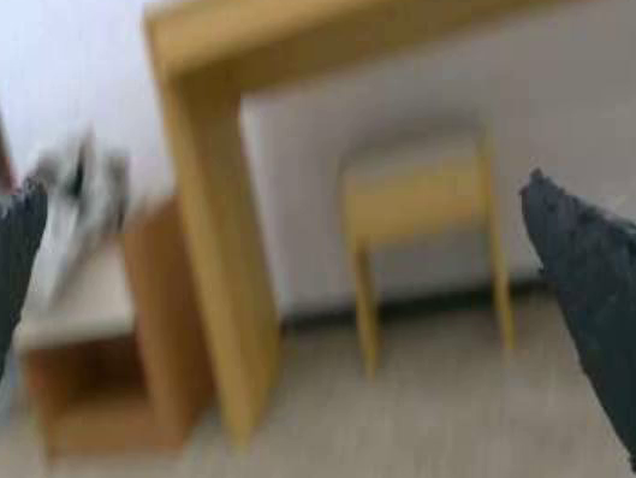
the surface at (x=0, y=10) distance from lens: 5.8 ft.
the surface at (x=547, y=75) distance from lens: 5.0 ft.
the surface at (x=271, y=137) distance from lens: 5.7 ft.
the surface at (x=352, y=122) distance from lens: 5.5 ft.
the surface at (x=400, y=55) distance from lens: 5.0 ft.
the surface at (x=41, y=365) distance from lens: 4.9 ft.
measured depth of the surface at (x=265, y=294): 5.4 ft.
